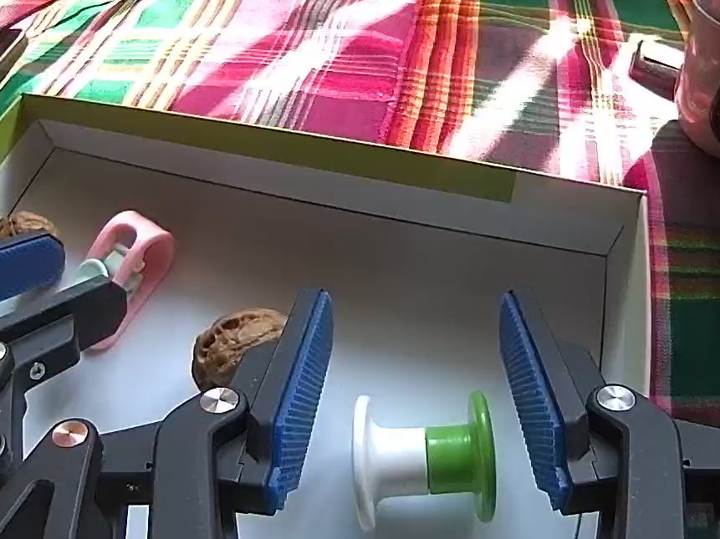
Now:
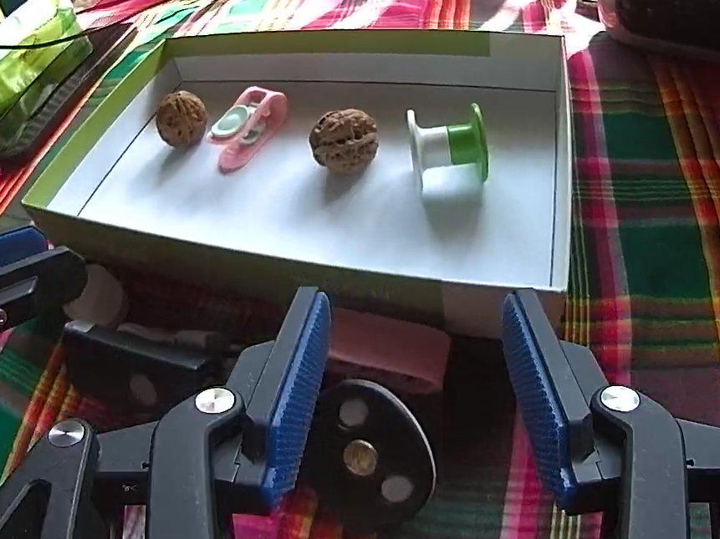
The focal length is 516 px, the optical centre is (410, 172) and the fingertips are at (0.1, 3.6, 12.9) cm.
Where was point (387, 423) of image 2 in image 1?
out of view
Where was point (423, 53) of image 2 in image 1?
[406, 182]
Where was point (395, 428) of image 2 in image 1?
out of view
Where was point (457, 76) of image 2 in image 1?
[456, 219]
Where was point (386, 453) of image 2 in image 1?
out of view
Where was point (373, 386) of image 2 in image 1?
out of view
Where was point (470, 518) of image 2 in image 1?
out of view
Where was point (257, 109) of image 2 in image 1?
[126, 259]
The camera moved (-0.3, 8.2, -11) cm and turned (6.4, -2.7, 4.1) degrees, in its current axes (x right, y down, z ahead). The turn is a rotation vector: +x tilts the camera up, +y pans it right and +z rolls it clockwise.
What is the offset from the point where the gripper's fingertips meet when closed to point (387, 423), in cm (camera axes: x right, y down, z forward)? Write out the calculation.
Same point in image 1: out of view, so can't triangulate
Depth by eye ≈ 13.4 cm
Right of the camera ≈ -0.7 cm
Down from the camera ≈ 7.1 cm
Offset = (right, down, depth) - fingertips = (-0.7, 7.1, 13.4) - (0.1, 3.6, 12.9) = (-0.8, 3.5, 0.5) cm
Between the fingers? no
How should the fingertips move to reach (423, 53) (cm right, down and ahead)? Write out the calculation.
Same point in image 1: (406, 182)
Lens distortion: small
With the camera's turn undone = (406, 182) rotated by (-6.4, 2.7, -4.1) degrees = (433, 239)
Disparity in y = 239 - 53 = 186 px
Pixels from centre = 239 - 172 = 67 px
Depth = (focal length * move down - pixels from centre * move ahead) / disparity = (516 * 8.2 - 67 * (-11)) / 186 = (4231.2 - (-737)) / 186 = 4968.2 / 186 = 26.7 cm
Right of the camera = (x - centre x) * depth / focal length = (423 - 410) * 26.7 / 516 = 0.7 cm
Down from the camera = (y - centre y) * depth / focal length = (53 - 172) * 26.7 / 516 = -6.2 cm
Offset = (right, down, depth) - fingertips = (0.7, -6.2, 26.7) - (0.1, 3.6, 12.9) = (0.6, -9.8, 13.8) cm
Between the fingers? no
